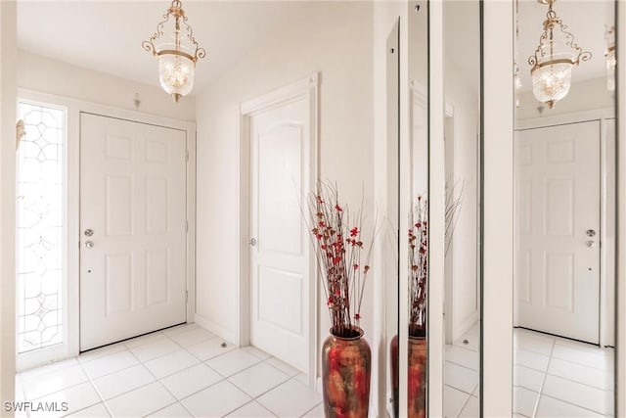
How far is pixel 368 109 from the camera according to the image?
1698 millimetres

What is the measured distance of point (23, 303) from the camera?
94.7 inches

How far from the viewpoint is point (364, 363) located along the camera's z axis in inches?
56.9

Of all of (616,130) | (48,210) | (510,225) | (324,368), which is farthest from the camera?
(48,210)

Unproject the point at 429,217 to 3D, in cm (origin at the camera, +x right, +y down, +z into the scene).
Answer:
(39, 3, 97)

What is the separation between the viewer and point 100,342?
2.72 meters

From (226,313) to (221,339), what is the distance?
258 millimetres

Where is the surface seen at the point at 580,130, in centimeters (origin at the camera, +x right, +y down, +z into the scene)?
(48, -14, 52)

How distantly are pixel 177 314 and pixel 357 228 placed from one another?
2541 mm

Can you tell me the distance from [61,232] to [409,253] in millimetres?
2986

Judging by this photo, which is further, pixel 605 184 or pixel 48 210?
pixel 48 210

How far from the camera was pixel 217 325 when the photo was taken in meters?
2.97

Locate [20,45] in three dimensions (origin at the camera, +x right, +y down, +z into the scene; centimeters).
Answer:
(-234, -131, 232)

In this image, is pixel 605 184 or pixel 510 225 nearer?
pixel 605 184

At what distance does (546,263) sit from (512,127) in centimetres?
31

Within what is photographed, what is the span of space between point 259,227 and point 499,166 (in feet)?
7.04

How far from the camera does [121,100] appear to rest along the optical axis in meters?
2.89

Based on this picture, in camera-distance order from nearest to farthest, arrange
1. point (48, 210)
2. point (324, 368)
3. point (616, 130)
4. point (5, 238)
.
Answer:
point (616, 130), point (5, 238), point (324, 368), point (48, 210)

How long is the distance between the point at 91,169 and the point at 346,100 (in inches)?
96.2

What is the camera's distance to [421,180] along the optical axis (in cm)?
102

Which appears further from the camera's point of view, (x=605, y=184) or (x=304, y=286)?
(x=304, y=286)

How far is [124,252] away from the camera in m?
2.88

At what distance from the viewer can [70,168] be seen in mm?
2572
